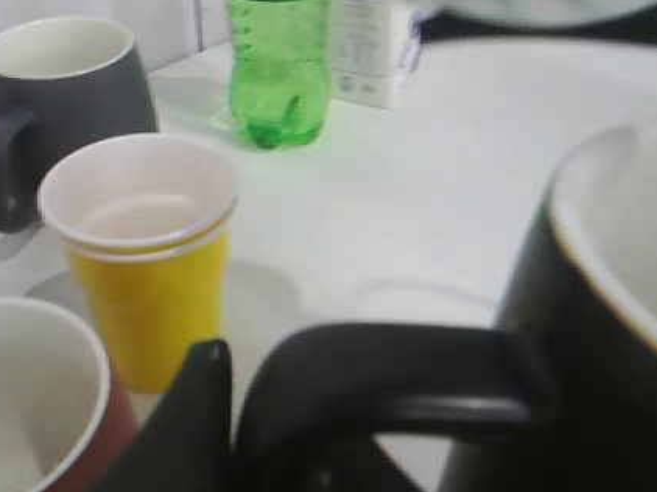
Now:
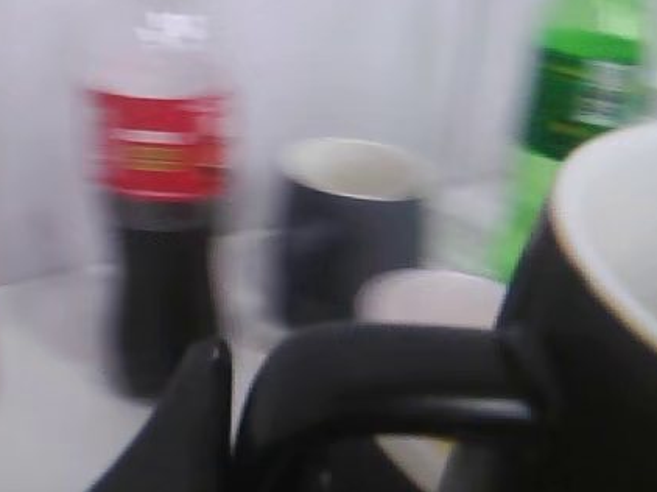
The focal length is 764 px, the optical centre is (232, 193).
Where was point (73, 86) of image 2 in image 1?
out of view
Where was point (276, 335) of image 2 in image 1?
[14, 243]
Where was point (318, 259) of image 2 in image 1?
[27, 153]
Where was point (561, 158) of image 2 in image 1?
[271, 0]
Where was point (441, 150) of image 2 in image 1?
[190, 14]
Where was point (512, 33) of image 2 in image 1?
out of view
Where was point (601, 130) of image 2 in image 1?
out of view
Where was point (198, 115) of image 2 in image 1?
out of view
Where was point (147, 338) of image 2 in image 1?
out of view
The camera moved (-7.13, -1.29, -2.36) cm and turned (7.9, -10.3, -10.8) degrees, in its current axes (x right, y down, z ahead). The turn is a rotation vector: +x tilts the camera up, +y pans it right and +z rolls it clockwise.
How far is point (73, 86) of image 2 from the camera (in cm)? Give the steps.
Match in image 1: out of view, so can't triangulate
Estimated depth ≈ 43.3 cm
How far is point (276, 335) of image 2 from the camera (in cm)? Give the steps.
Match in image 1: (14, 243)
Lens distortion: small
With the camera's turn undone = (14, 243) rotated by (-7.9, 10.3, 10.8) degrees = (139, 318)
Disparity in x = 139 − 276 = -137 px
Pixels from centre = 139 − 232 = -93 px
Depth = (focal length × move right − pixels from centre × move ahead) / disparity = (764 × (-7.13) − (-93) × (-2.36)) / (-137) = (-5447.32 − 219.48) / (-137) = -5666.8 / (-137) = 41.4 cm
